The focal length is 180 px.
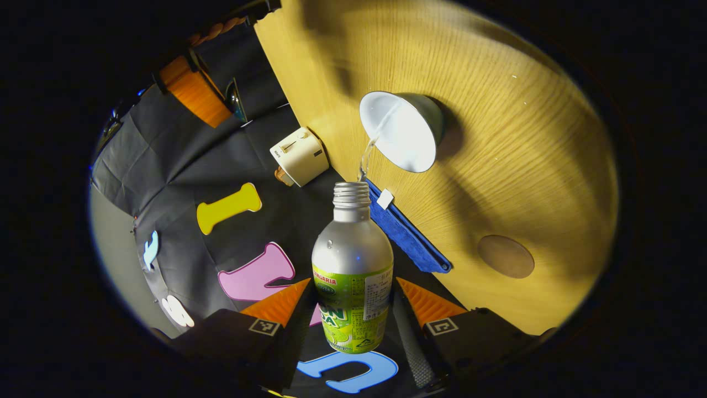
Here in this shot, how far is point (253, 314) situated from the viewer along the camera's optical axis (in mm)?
71

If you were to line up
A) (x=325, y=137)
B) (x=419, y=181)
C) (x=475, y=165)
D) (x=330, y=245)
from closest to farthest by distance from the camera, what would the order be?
1. (x=330, y=245)
2. (x=475, y=165)
3. (x=419, y=181)
4. (x=325, y=137)

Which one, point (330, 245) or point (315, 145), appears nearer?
point (330, 245)

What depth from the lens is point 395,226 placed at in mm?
440

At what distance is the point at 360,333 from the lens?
0.344 ft

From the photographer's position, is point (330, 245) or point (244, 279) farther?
point (244, 279)

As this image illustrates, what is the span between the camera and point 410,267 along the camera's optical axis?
512 millimetres

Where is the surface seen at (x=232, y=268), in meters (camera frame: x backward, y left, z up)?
(-0.489, 0.453, -0.274)

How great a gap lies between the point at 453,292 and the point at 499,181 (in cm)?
49.9

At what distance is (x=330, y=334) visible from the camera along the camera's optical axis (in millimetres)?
114

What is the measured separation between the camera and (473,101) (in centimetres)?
9.7

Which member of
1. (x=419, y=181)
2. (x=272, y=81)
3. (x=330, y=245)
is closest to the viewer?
(x=330, y=245)

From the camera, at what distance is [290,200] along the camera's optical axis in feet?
2.08

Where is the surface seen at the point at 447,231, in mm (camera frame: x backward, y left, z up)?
(-281, -158, -57)

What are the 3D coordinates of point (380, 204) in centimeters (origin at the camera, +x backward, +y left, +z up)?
(-41.8, -5.5, -0.5)

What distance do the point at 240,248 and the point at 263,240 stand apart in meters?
0.11

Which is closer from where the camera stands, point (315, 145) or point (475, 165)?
point (475, 165)

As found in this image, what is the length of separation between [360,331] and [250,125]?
114.3 centimetres

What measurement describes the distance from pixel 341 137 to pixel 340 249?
1.204 ft

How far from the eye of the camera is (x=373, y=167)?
14.62 inches

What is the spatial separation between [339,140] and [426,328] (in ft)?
1.47

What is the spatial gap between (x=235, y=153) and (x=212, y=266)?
2.080 ft

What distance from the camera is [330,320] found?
0.11 m
